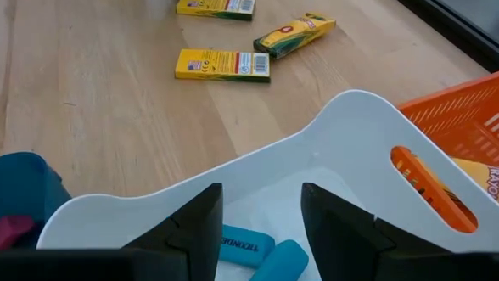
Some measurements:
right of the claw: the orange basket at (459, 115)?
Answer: Yes.
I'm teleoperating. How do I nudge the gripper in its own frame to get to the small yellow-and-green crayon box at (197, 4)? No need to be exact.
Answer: Left by 6 centimeters, up by 10 centimeters, forward by 29 centimeters.
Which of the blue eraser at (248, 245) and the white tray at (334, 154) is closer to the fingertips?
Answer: The blue eraser.
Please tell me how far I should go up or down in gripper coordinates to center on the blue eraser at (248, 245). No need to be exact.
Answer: Down by 7 centimeters.
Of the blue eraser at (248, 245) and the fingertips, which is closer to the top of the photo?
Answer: The fingertips.
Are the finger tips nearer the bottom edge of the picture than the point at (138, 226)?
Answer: No.
